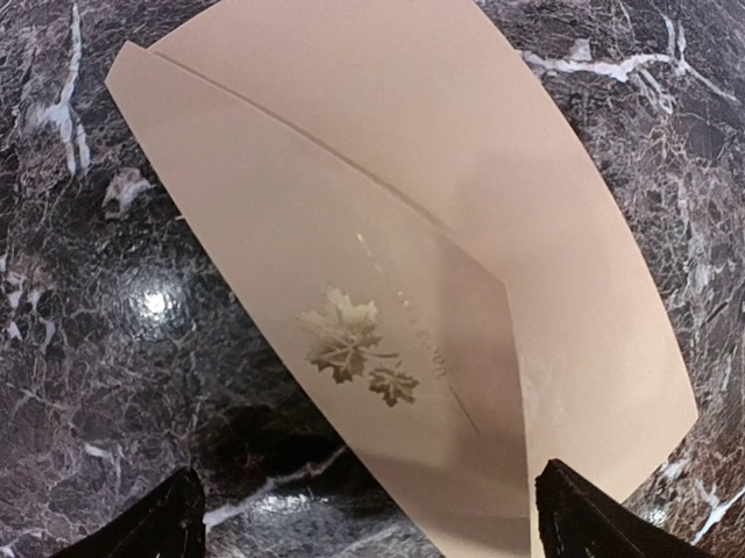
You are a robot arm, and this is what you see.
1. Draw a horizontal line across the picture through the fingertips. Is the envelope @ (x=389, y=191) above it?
Yes.
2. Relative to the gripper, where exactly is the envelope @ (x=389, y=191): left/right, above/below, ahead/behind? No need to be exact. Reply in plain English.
0 cm to the right, 7 cm up and 4 cm forward from the fingertips.
